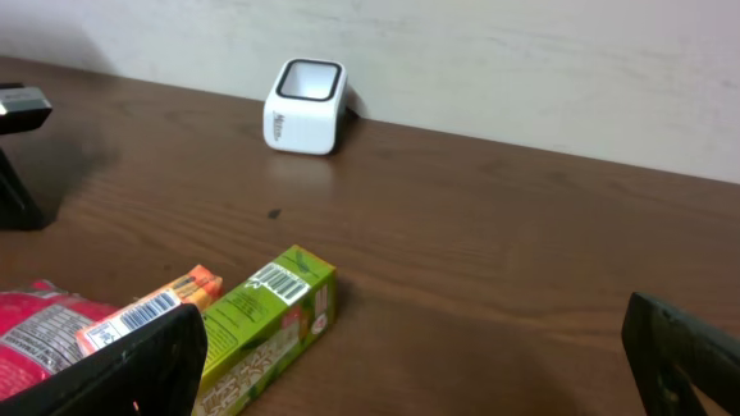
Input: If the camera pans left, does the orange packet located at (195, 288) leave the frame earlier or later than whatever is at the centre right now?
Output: later
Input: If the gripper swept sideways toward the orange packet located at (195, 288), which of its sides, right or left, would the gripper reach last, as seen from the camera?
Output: left
